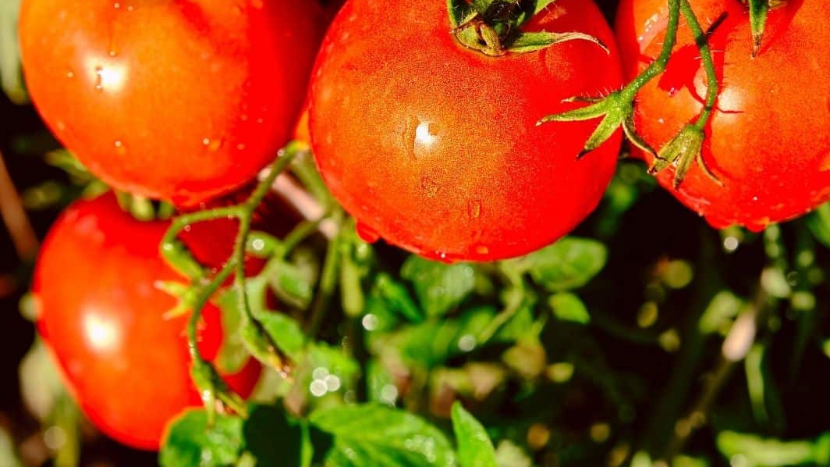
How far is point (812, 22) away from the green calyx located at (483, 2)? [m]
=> roughly 0.069 meters
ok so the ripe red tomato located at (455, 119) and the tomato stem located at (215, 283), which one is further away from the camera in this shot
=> The tomato stem lies farther out.
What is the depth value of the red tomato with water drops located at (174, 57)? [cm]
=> About 32.7 centimeters.
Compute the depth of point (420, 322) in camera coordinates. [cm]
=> 39.0 centimeters.
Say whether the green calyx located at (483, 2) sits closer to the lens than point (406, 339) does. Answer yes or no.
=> Yes
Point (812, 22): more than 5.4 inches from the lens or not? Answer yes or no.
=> Yes
